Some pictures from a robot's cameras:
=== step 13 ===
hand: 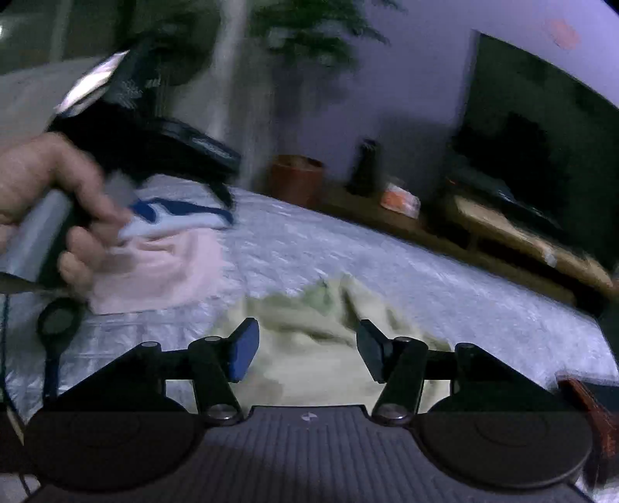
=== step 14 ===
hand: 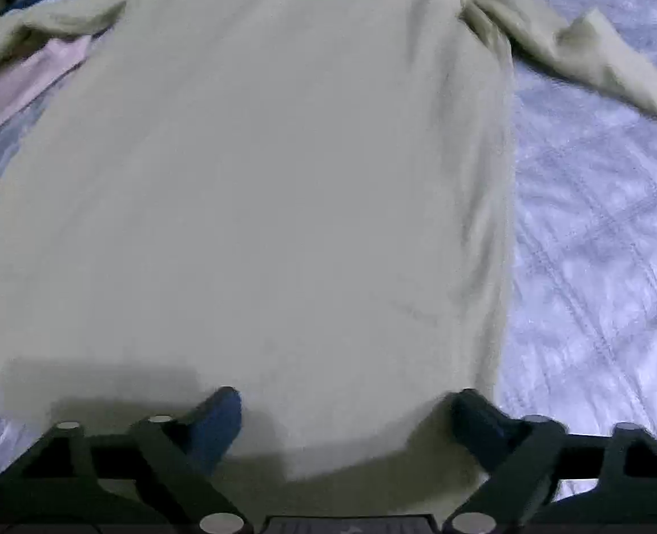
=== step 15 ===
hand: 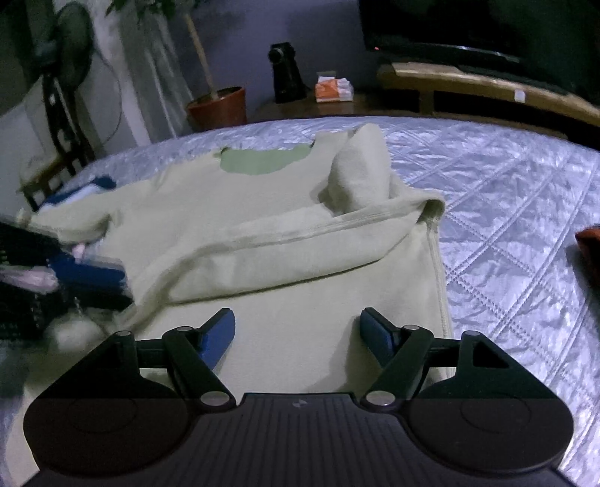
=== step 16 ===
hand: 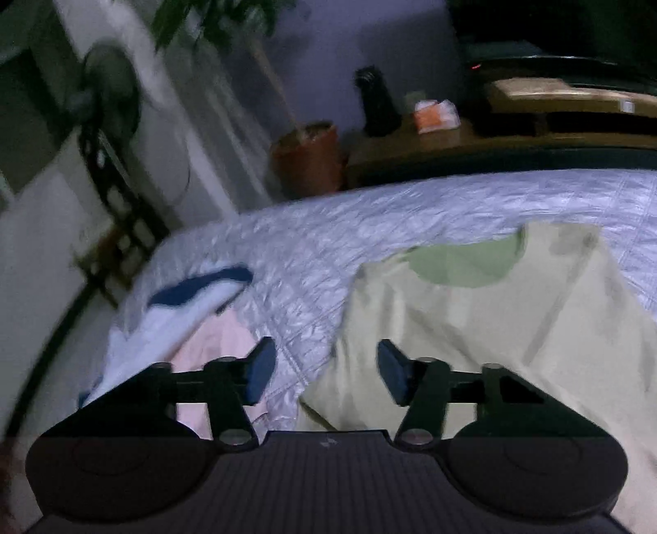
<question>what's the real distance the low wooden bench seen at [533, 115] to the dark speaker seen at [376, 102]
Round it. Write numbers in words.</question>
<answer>fifty-two centimetres</answer>
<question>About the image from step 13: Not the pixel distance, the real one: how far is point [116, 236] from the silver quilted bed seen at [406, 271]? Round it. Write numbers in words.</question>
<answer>forty centimetres</answer>
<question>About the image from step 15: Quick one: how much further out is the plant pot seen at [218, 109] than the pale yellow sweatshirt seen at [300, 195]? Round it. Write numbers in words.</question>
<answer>sixty-two centimetres</answer>
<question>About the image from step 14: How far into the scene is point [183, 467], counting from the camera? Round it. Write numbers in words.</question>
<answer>seven centimetres</answer>
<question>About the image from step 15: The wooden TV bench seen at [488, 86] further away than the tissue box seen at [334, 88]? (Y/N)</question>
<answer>N</answer>
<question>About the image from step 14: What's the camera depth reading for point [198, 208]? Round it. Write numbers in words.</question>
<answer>twenty-three centimetres</answer>
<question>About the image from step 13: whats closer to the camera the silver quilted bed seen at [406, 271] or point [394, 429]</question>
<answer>point [394, 429]</answer>
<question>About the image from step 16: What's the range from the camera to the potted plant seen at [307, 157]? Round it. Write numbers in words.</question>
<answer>ninety-two centimetres</answer>
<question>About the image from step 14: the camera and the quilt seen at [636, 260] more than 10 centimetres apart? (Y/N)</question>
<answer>Y</answer>
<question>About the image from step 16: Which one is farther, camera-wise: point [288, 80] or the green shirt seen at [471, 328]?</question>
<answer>point [288, 80]</answer>
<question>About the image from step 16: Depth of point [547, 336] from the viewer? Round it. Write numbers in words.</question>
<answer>twenty-one centimetres</answer>
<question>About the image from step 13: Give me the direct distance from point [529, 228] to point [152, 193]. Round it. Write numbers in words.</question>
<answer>one hundred twenty-seven centimetres</answer>
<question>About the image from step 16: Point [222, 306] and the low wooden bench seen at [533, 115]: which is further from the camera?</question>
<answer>the low wooden bench seen at [533, 115]</answer>
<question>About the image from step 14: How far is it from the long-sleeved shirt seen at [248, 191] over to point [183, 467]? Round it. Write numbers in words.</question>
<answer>seventeen centimetres</answer>
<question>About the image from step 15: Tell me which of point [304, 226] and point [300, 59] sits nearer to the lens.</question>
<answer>point [304, 226]</answer>
